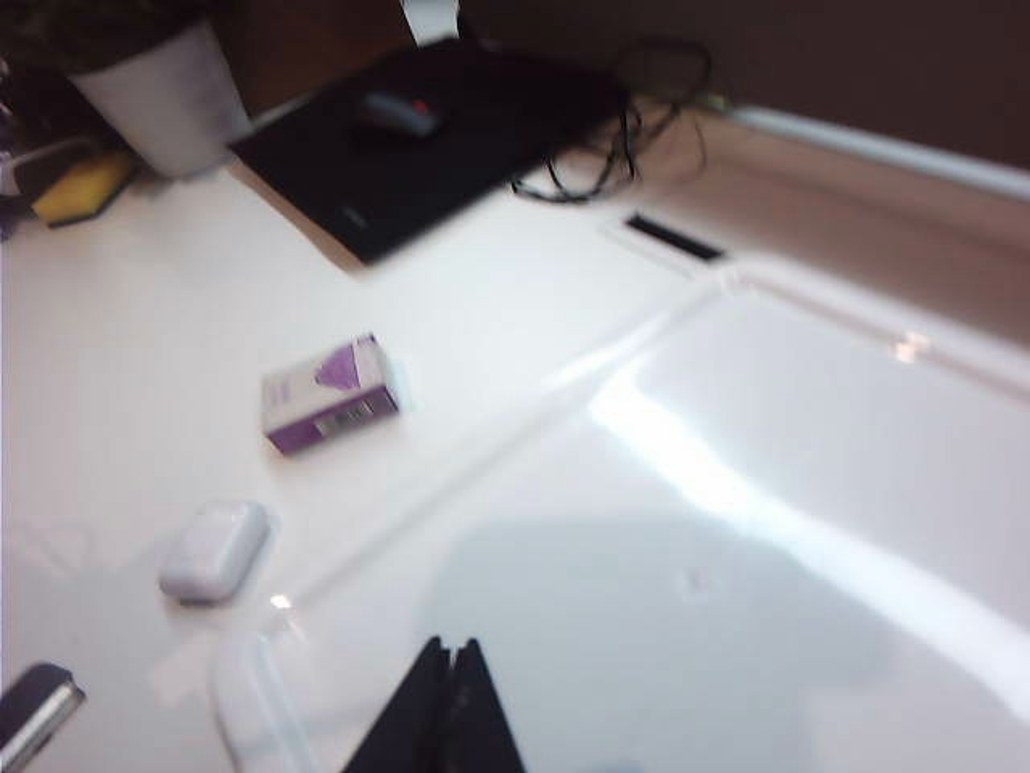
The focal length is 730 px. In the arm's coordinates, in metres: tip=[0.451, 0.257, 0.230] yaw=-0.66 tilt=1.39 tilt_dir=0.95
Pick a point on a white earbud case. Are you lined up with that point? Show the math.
White earbud case: at (214, 551)
Going straight down, the gripper lands: below the picture
Gap right in the picture ≈ -0.198 m
Gap up in the picture ≈ 0.170 m
Picture right, in the arm's axes = (cos(yaw), sin(yaw)) = (cos(-0.66), sin(-0.66)) = (0.790, -0.613)
Picture up, in the arm's axes = (-sin(yaw), cos(yaw)) = (0.613, 0.790)
Move = gap right * picture right + gap up * picture up = -0.198 * (0.790, -0.613) + 0.170 * (0.613, 0.790) = (-0.052, 0.256) m
Goal = tip + move = (0.451, 0.257) + (-0.052, 0.256) = (0.399, 0.513) m
Distance to move = sqrt((-0.052)^2 + 0.256^2) = 0.261 m
Lined up (within 0.02 m)? 0.261 >= 0.02, so no
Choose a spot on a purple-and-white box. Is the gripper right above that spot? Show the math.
Purple-and-white box: at (330, 396)
Going straight down, the gripper lands: below the picture
Gap right in the picture ≈ -0.153 m
Gap up in the picture ≈ 0.262 m
Picture right, in the arm's axes = (cos(yaw), sin(yaw)) = (cos(-0.66), sin(-0.66)) = (0.790, -0.613)
Picture up, in the arm's axes = (-sin(yaw), cos(yaw)) = (0.613, 0.790)
Move = gap right * picture right + gap up * picture up = -0.153 * (0.790, -0.613) + 0.262 * (0.613, 0.790) = (0.040, 0.301) m
Goal = tip + move = (0.451, 0.257) + (0.040, 0.301) = (0.491, 0.558) m
Distance to move = sqrt(0.040^2 + 0.301^2) = 0.304 m
Lined up (within 0.02 m)? 0.304 >= 0.02, so no
